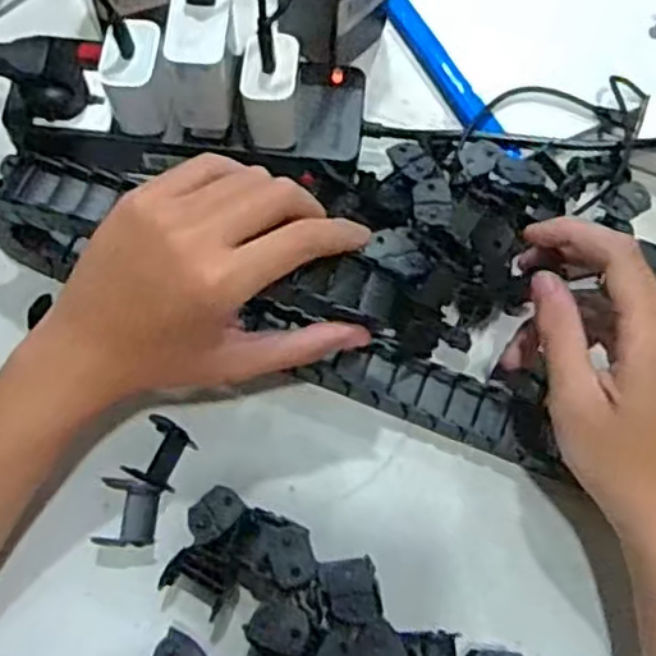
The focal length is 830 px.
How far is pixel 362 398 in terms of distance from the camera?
424mm

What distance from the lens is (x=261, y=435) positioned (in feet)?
1.40

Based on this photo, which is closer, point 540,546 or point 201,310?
point 201,310

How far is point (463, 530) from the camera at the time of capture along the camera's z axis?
413 mm

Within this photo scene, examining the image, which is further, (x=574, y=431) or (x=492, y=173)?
(x=492, y=173)

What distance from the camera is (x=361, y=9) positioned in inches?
19.05

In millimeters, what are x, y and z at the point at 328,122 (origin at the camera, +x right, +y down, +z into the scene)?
(0, -115, 462)

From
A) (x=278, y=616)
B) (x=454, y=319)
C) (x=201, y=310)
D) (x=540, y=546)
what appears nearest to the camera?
(x=201, y=310)

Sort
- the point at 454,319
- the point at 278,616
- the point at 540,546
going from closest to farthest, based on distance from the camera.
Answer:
1. the point at 278,616
2. the point at 540,546
3. the point at 454,319

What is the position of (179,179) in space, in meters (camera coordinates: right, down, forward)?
(-0.062, -0.062, 0.343)

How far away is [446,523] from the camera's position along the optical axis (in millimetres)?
414

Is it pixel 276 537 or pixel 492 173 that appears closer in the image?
pixel 276 537

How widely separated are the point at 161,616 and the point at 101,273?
0.17m

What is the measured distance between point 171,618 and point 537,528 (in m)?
0.18

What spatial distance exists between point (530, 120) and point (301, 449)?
9.83 inches

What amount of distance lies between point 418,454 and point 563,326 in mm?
112

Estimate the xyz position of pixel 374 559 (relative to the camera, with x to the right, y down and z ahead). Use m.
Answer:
(0.023, 0.115, 0.411)

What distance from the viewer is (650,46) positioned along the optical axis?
21.06 inches

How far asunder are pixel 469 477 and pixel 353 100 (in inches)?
8.67

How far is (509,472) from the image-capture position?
0.43 metres

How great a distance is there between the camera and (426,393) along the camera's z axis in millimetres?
428

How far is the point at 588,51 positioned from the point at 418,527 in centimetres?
33.1

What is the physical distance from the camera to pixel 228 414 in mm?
430
